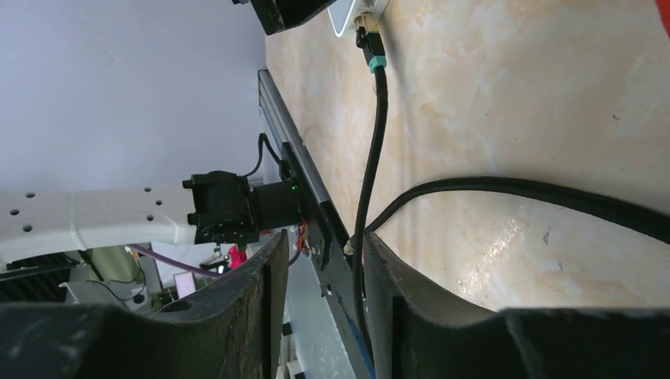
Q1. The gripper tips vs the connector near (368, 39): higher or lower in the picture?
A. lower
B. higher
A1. A. lower

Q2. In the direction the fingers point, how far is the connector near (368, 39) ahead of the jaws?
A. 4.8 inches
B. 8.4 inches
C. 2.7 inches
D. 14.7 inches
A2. A. 4.8 inches

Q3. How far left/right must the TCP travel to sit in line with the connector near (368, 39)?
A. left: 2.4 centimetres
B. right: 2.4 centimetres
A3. B. right: 2.4 centimetres

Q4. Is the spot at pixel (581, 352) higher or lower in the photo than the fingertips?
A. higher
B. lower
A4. B. lower

